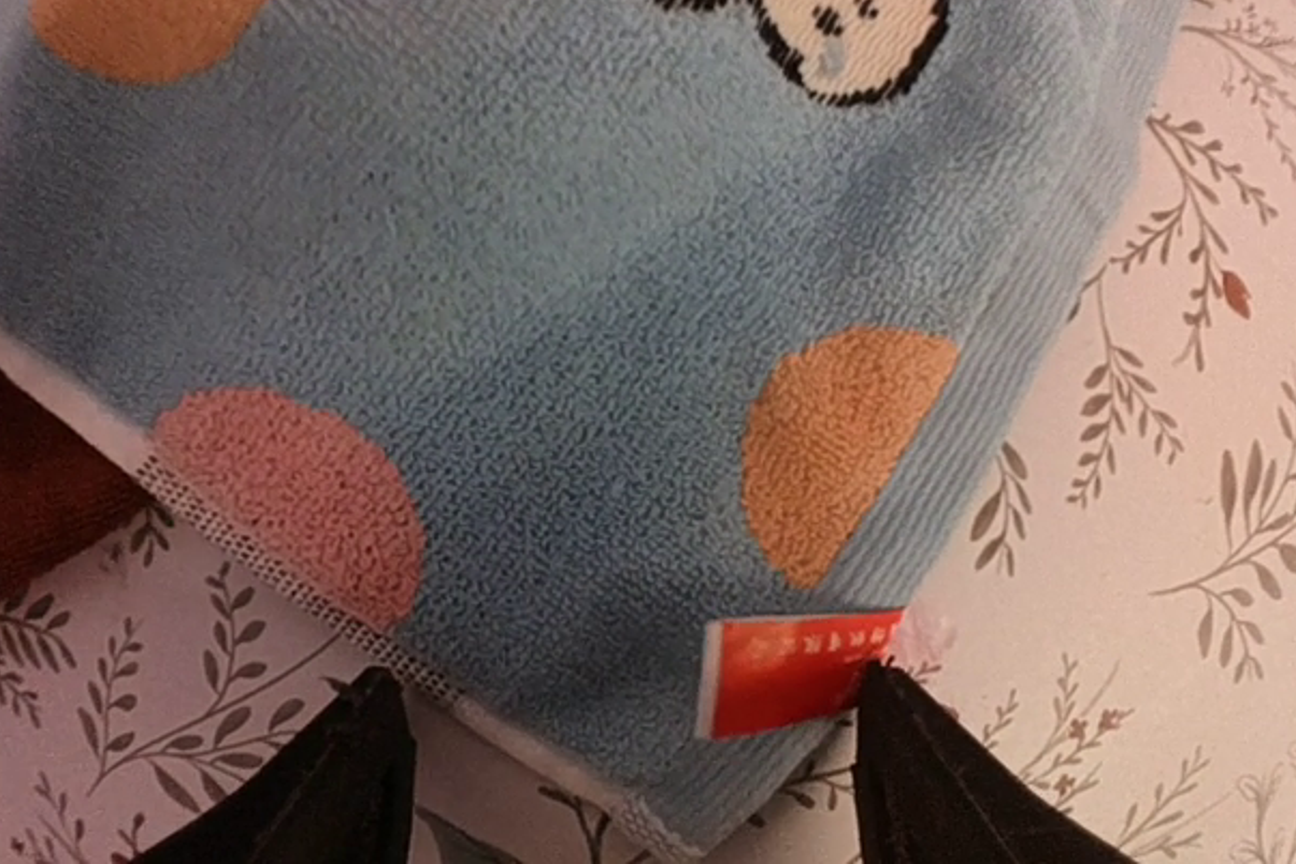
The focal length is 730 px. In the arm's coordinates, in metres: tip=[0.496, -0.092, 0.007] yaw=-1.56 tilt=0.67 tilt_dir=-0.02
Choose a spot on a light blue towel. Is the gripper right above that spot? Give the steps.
Light blue towel: at (559, 235)
Where the gripper would land: (634, 705)
Offset right in the picture ≈ -0.010 m
Offset up in the picture ≈ 0.065 m
Picture right, in the arm's axes = (cos(yaw), sin(yaw)) = (cos(-1.56), sin(-1.56)) = (0.011, -1.000)
Picture up, in the arm's axes = (-sin(yaw), cos(yaw)) = (1.000, 0.011)
Move = offset right × picture right + offset up × picture up = -0.010 × (0.011, -1.000) + 0.065 × (1.000, 0.011) = (0.065, 0.011) m
Goal = tip + move = (0.496, -0.092) + (0.065, 0.011) = (0.561, -0.081) m
Distance to move = √(0.065² + 0.011²) = 0.066 m
Lined up (within 0.02 m)? 0.066 ≥ 0.02, so no
